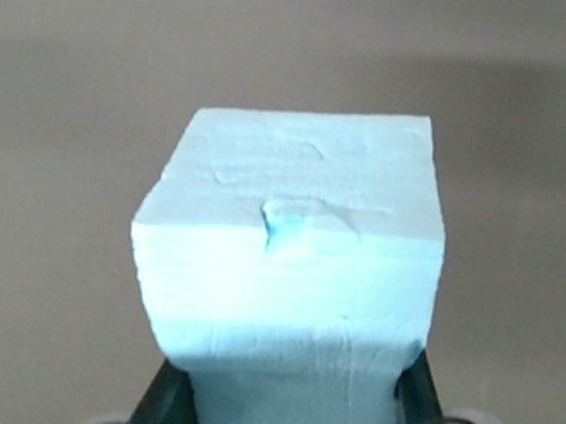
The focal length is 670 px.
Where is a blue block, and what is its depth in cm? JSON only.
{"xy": [288, 231], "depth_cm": 12.8}
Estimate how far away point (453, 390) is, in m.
0.509
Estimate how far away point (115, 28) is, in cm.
39.3
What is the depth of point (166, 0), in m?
0.383
